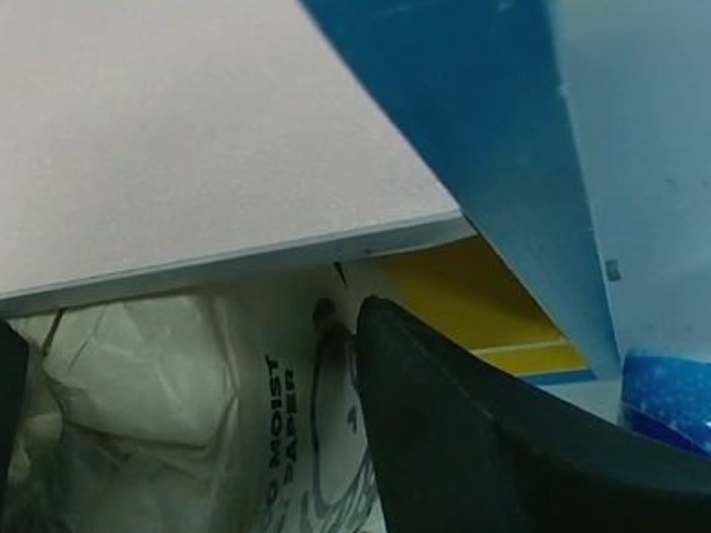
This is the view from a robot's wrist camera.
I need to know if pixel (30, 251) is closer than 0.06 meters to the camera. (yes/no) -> No
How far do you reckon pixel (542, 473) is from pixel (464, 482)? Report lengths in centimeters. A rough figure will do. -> 2 centimeters
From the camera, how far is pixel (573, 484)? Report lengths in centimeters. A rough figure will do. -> 7 centimeters
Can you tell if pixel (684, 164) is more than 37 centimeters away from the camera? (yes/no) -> Yes
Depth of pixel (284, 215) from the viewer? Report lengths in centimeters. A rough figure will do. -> 9 centimeters
